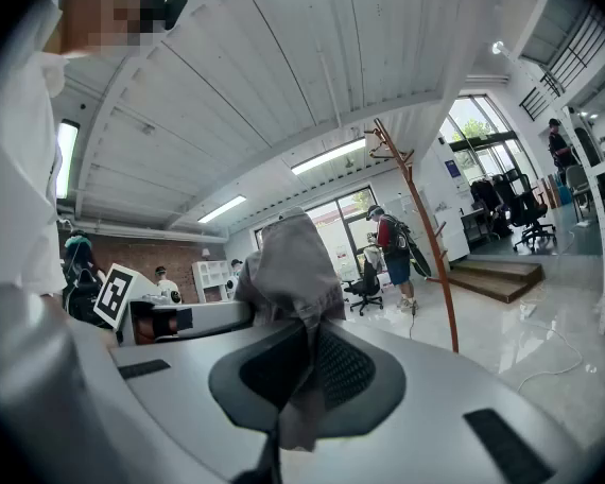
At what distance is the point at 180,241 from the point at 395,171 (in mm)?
5660

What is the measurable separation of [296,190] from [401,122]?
268.1 centimetres

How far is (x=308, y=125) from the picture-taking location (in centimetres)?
197.5

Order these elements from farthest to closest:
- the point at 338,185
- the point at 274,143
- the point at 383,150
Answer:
the point at 338,185 → the point at 383,150 → the point at 274,143

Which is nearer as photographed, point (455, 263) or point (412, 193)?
point (412, 193)

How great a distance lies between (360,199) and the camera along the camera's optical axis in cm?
394.6

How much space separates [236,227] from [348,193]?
11.234 ft

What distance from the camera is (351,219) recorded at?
4.001 meters

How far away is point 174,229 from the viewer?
11.715 feet

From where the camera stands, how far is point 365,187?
388.3 cm

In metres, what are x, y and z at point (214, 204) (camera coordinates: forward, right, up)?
(3.260, -1.917, 0.810)

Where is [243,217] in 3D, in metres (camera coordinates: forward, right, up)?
(4.423, -1.674, 0.701)

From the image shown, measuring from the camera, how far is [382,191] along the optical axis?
3.531m

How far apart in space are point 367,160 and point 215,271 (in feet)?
15.630

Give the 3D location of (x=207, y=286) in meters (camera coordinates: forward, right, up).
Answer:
(3.727, -2.409, -1.109)

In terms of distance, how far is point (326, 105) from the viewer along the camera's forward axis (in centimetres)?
168.1

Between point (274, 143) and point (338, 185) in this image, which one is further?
point (338, 185)

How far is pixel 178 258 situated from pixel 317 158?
3.864m

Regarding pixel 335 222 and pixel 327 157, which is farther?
pixel 335 222

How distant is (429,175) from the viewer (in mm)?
3035

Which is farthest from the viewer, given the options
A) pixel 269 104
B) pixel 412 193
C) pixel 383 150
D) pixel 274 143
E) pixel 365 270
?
pixel 383 150

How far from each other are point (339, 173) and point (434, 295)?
3216mm

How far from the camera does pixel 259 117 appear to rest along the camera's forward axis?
5.388ft
